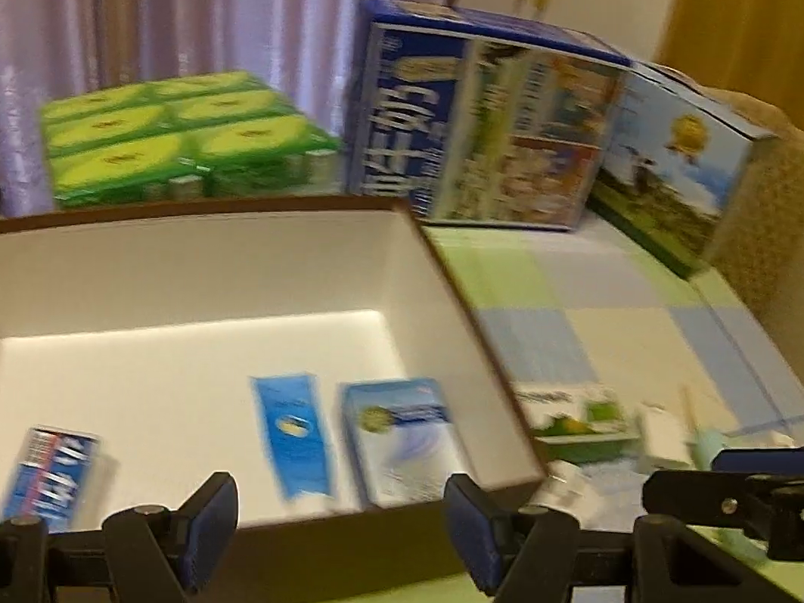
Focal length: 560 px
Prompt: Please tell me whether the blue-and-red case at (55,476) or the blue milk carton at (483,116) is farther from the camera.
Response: blue milk carton

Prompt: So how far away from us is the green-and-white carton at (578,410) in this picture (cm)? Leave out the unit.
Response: 39.6

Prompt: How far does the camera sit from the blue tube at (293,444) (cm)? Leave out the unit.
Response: 37.2

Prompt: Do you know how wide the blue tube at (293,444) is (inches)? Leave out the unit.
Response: 1.6

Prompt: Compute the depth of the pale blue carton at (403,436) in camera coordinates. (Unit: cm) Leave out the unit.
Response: 35.0

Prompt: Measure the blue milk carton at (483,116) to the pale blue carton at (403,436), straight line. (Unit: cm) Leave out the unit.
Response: 33.8

